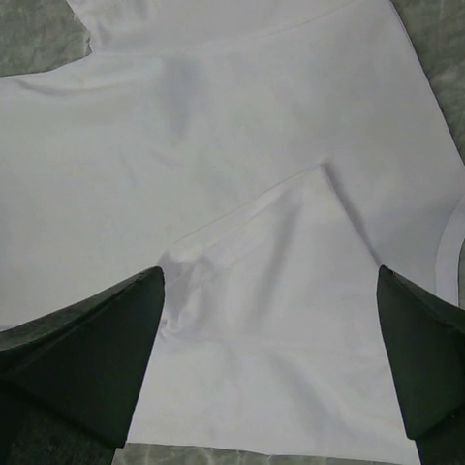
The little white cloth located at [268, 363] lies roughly 17cm from the fingertips.
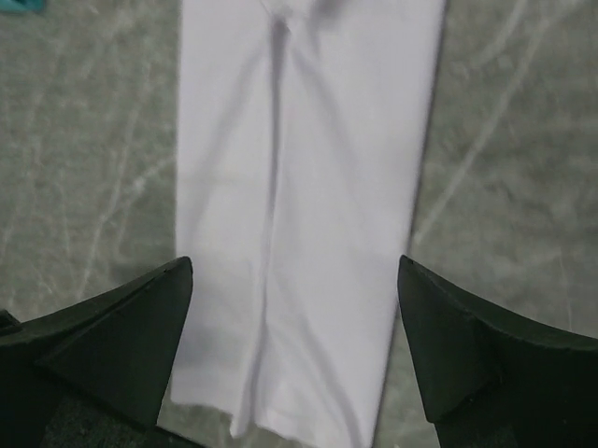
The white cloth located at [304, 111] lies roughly 19cm from the fingertips.
